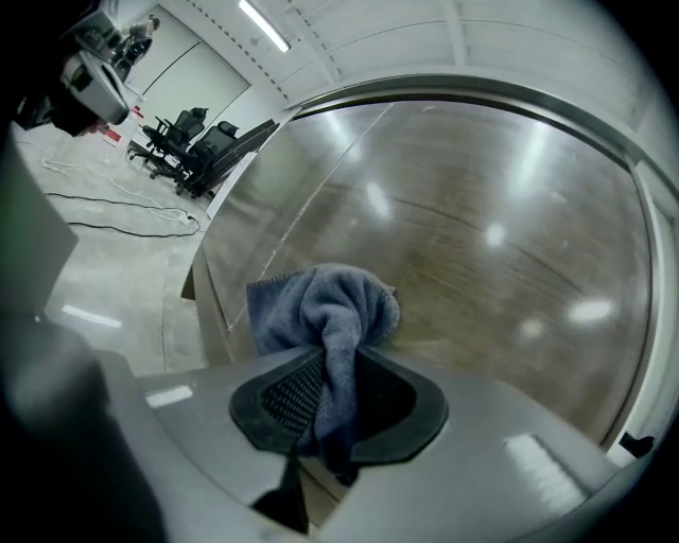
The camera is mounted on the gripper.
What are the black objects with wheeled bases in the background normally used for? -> They are office chairs, normally used for sitting at a desk.
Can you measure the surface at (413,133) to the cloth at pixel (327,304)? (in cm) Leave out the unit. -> 21
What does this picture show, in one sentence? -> It shows a wide-angle view of a robot gripper holding a blue-grey cloth by a large, glossy brown surface in a bright room.
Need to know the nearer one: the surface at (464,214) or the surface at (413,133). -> surface at (464,214)
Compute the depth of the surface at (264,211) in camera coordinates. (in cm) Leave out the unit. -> 24
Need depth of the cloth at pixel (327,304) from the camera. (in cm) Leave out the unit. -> 11
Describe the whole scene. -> A gripper with black fingertips holds a bunched cloth in front of a large, shiny brown surface with a pale frame. Behind it on the left are black office chairs and cables on a glossy floor. Bright lights are reflected in the shiny surfaces, and the view is rounded by a wide-angle lens.
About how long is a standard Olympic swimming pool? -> About 50 metres
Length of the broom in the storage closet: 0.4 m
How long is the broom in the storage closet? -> 0.4 m
